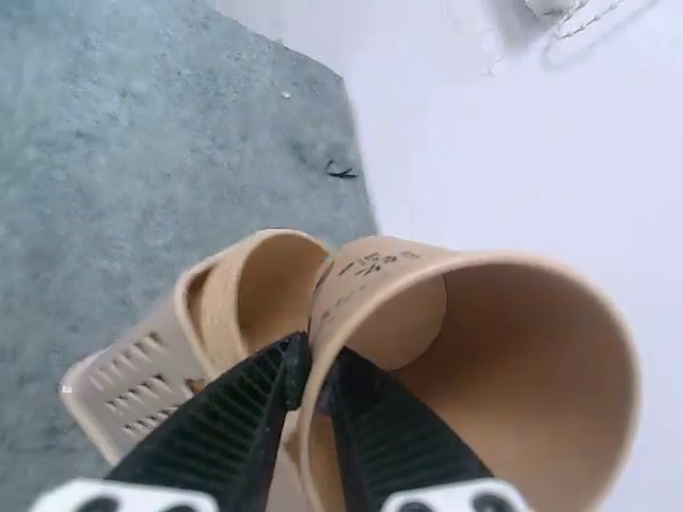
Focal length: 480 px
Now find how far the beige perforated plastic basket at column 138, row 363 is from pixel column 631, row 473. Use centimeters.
35.2 centimeters
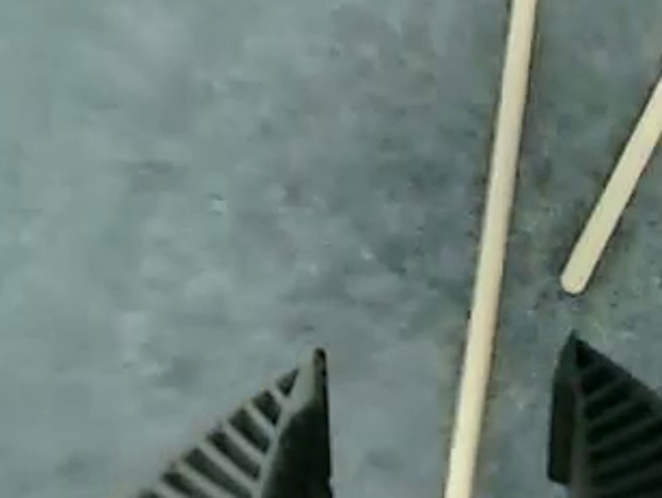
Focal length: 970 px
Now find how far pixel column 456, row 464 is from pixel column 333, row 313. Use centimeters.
4.2 centimeters
